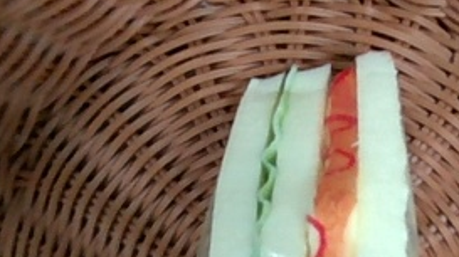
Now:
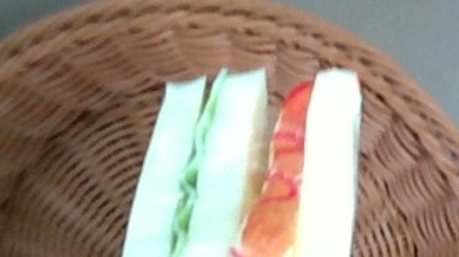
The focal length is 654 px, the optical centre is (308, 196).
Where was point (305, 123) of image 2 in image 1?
moved
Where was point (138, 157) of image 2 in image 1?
[220, 99]
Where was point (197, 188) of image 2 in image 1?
moved
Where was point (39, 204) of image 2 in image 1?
[67, 160]
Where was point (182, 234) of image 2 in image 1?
moved
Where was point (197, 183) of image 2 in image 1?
moved
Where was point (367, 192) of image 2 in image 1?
out of view
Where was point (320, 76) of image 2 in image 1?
moved
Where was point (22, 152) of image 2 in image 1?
[47, 78]
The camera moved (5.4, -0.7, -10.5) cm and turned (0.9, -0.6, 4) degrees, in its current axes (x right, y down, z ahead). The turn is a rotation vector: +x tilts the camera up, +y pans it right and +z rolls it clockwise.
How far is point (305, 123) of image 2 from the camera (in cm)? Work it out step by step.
Same point in image 1: it moved, so can't triangulate
Depth by eye ≈ 14.4 cm
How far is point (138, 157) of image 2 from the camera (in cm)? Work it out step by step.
Same point in image 1: (220, 99)
Lens distortion: small
With the camera's turn undone = (220, 99) rotated by (-0.9, 0.6, -4) degrees = (221, 116)
Disparity in x = 221 - 138 = 83 px
Pixels from centre = 221 - 308 = -87 px
Depth = (focal length * move right - pixels from centre * move ahead) / disparity = (654 * 5.4 - (-87) * (-10.5)) / 83 = (3531.6 - 913.5) / 83 = 2618.1 / 83 = 31.5 cm
